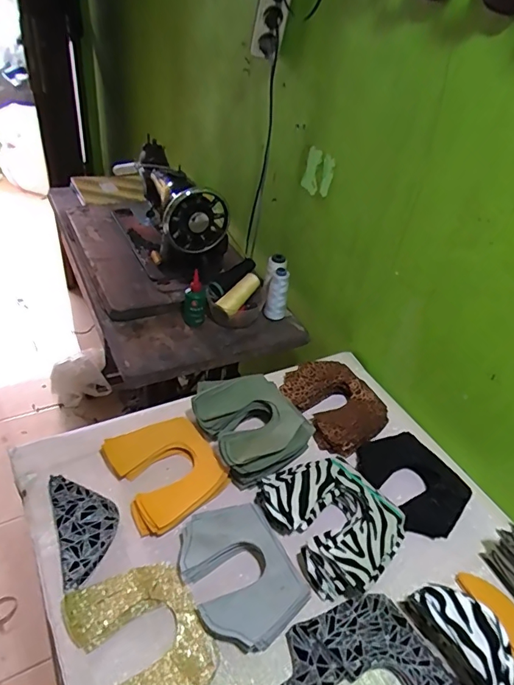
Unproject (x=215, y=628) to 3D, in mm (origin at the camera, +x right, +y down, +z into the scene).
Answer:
(-44, 305, 487)

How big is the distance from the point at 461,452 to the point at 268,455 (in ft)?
1.05

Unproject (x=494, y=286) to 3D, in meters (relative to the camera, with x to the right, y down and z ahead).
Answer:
(0.317, -0.075, 0.612)

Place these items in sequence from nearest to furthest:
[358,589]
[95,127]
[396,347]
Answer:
[358,589]
[396,347]
[95,127]

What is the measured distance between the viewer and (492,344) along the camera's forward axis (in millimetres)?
635

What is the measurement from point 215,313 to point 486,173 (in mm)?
532

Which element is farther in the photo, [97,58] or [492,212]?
[97,58]

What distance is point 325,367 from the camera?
2.667 feet

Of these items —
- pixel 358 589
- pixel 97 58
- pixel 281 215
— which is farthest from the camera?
pixel 97 58

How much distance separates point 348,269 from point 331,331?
0.448 ft

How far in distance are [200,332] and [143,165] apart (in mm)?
456

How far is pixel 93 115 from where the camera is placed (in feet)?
7.55

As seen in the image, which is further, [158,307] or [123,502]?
[158,307]

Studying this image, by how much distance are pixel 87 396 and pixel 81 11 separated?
147.0 cm

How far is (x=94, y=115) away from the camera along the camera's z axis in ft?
7.50

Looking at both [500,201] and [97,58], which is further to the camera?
[97,58]

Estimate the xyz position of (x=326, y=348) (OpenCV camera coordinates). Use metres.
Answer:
(0.147, 0.014, 0.970)

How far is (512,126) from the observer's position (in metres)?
0.56

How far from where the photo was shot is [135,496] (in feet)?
2.04

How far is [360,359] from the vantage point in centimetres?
90.2

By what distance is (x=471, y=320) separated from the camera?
65.5 cm

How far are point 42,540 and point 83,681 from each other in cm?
17.0

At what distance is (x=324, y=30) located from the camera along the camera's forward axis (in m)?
0.77
